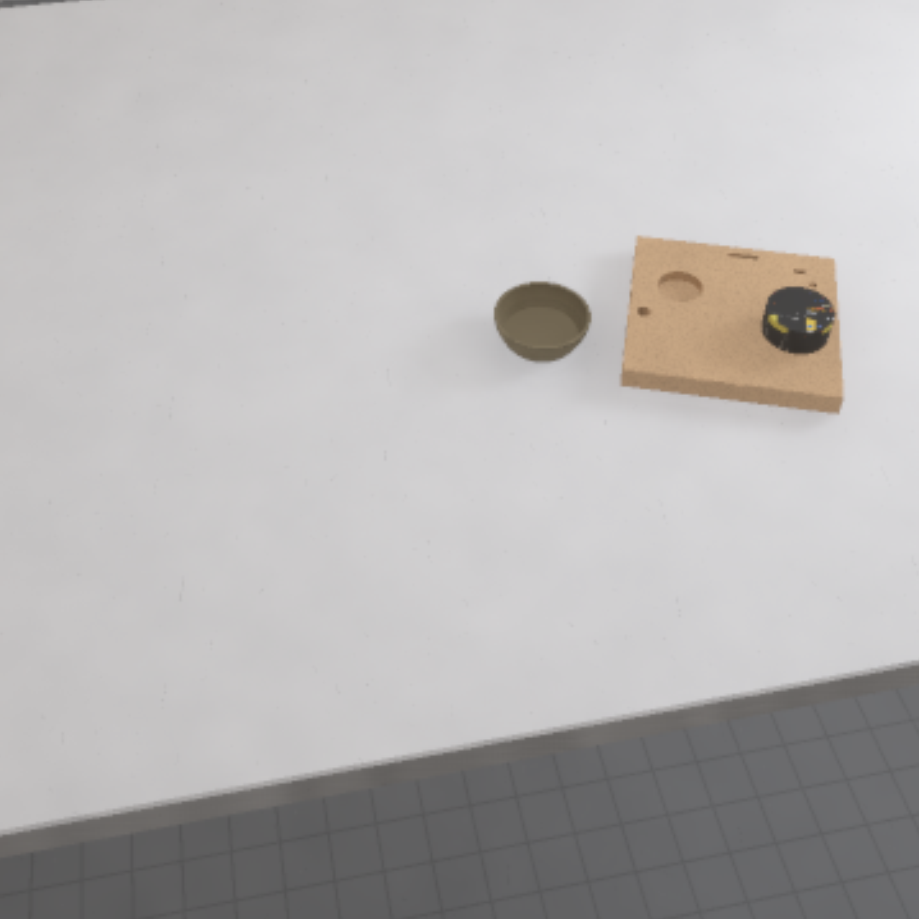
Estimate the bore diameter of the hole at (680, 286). 34 millimetres
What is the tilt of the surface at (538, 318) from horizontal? 3°
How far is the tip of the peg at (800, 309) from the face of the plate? 22 millimetres
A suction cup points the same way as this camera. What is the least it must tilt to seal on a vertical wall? 50°
